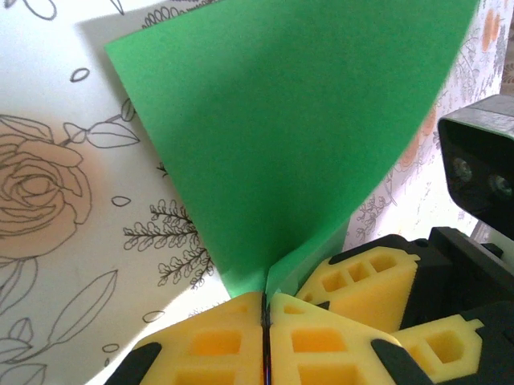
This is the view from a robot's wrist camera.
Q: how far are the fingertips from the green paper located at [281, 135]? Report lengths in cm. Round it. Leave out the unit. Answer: 6
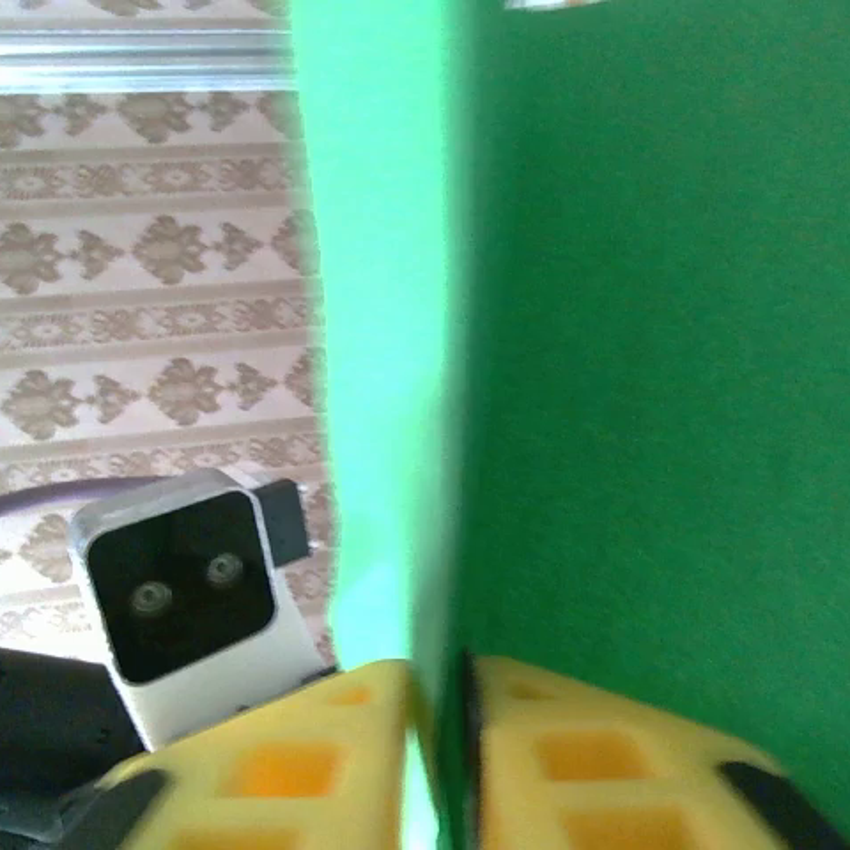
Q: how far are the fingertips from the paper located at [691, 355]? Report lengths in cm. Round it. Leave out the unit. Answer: 7
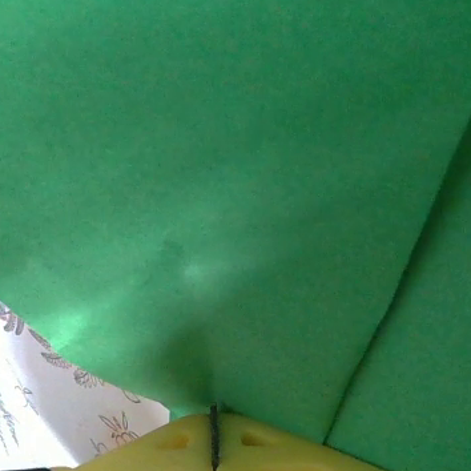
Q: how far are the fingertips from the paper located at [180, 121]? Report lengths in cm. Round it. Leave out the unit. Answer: 6
